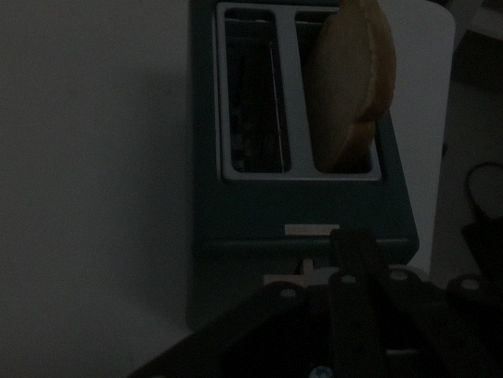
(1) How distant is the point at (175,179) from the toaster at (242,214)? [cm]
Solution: 20 centimeters.
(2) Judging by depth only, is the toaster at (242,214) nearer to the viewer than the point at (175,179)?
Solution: Yes.
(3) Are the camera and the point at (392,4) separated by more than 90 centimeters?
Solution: No.
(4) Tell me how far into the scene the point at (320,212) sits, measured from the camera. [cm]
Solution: 31 centimeters.
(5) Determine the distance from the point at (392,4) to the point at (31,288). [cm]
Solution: 49 centimeters.
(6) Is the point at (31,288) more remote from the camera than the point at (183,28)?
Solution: No.
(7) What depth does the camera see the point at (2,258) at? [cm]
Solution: 44 centimeters.
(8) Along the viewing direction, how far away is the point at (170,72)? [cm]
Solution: 56 centimeters.
